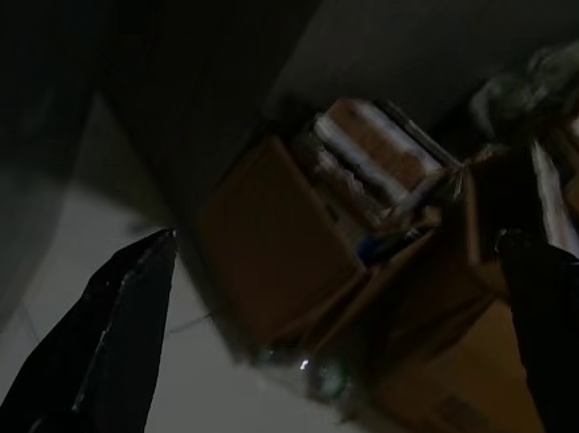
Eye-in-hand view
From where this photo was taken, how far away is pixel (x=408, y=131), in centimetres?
85.3
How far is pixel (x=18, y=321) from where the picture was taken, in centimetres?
77.6
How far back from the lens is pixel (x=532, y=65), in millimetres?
1183
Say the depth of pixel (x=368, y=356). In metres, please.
0.961
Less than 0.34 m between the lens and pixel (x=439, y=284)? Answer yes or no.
no
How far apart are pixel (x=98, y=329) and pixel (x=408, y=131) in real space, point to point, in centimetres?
82.1
